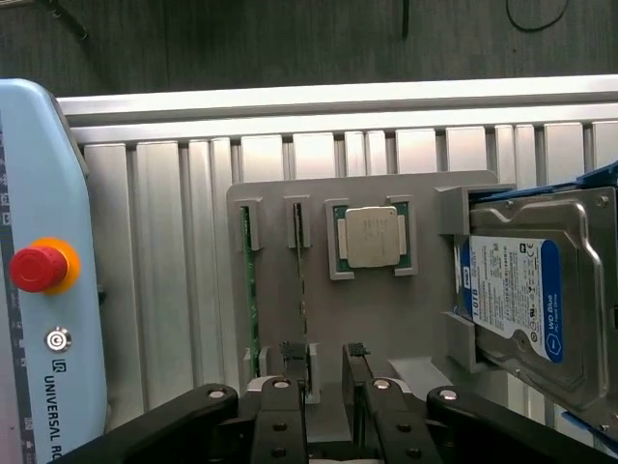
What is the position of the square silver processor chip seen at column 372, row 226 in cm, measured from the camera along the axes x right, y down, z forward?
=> (4.6, -0.7, 27.4)
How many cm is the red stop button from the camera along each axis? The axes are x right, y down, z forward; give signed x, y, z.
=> (-16.6, 1.9, 23.0)
